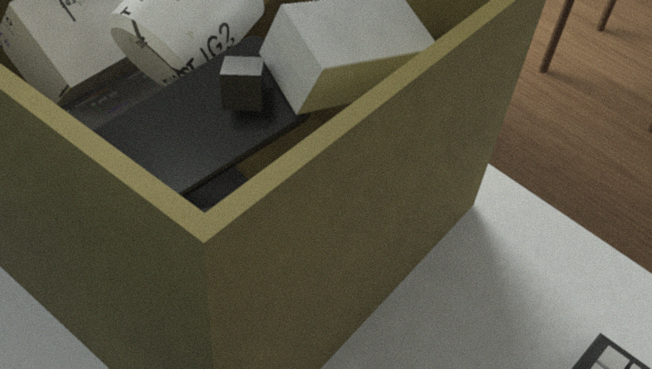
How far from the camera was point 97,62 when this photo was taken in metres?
0.473

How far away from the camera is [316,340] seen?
0.416m

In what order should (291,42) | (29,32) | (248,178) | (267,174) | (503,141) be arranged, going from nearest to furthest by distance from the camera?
(267,174)
(291,42)
(29,32)
(248,178)
(503,141)

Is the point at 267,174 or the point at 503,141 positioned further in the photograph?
the point at 503,141

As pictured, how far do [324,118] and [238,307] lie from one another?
0.349 meters

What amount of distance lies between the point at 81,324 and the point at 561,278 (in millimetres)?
355

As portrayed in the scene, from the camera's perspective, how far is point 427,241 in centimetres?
51.0

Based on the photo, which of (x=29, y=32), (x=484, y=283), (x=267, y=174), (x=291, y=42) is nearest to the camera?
(x=267, y=174)

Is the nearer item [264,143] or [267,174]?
[267,174]

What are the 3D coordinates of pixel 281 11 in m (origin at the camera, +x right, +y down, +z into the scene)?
(-0.025, -0.099, 0.385)

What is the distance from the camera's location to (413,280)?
0.515 metres

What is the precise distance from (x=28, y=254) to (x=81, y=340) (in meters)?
0.073

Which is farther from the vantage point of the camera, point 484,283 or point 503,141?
point 503,141

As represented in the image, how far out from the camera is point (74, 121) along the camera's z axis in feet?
0.935

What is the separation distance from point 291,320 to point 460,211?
0.231 metres

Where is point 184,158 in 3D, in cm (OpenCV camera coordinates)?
(-8.5, -1.5, 40.2)

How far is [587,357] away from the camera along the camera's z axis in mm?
464

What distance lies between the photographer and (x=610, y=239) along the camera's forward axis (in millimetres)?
1680

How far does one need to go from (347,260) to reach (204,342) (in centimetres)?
11.0

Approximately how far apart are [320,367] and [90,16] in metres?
0.293

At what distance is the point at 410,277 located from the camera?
517mm

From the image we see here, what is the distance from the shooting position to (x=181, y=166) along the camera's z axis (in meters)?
0.401

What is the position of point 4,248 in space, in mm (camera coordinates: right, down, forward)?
(-218, 43, 454)
